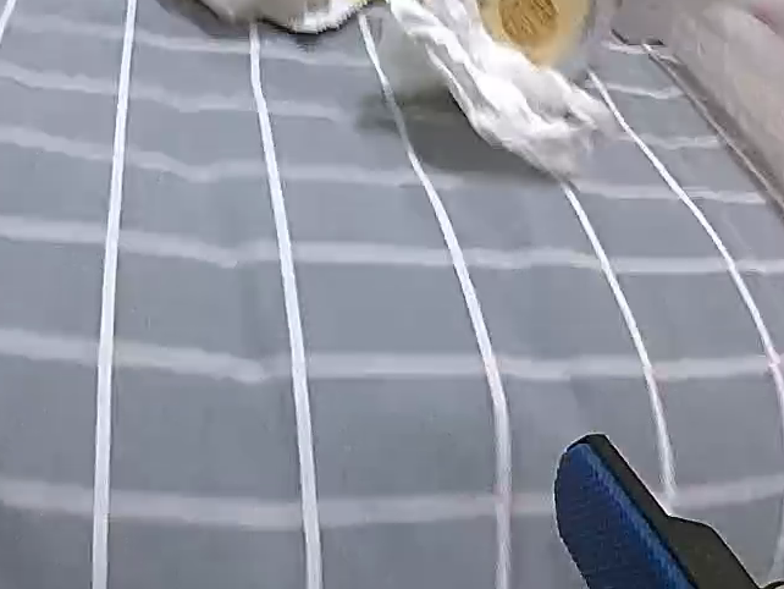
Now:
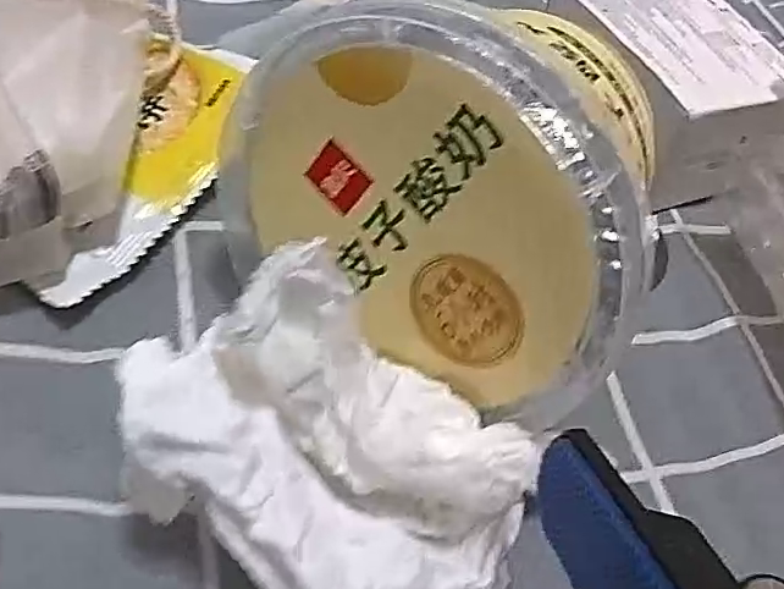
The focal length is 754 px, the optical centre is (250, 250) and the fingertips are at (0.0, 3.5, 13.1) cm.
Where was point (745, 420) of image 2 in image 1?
[692, 132]
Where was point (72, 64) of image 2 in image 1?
out of view
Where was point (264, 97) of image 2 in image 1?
out of view
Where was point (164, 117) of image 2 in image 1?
out of view
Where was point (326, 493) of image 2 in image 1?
[475, 68]
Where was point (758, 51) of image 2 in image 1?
out of view
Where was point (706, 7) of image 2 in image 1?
out of view
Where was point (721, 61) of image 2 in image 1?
out of view
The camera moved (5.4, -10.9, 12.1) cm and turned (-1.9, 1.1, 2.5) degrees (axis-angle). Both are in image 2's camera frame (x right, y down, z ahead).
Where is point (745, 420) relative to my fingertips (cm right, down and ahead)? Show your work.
Same point in image 1: (692, 132)
Lens distortion: too large to triangulate
Estimated depth ≈ 15.3 cm
Right of the camera ≈ 12.2 cm
Down from the camera ≈ 4.2 cm
Offset = (right, down, depth) - fingertips = (12.2, 4.2, 15.3) - (0.0, 3.5, 13.1) = (12.2, 0.7, 2.2) cm
Between the fingers? no
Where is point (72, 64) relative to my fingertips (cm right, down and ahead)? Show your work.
Same point in image 1: out of view, so can't triangulate
Estimated depth ≈ 16.4 cm
Right of the camera ≈ -4.0 cm
Down from the camera ≈ -4.2 cm
Offset = (right, down, depth) - fingertips = (-4.0, -4.2, 16.4) - (0.0, 3.5, 13.1) = (-4.0, -7.7, 3.3) cm
Between the fingers? no
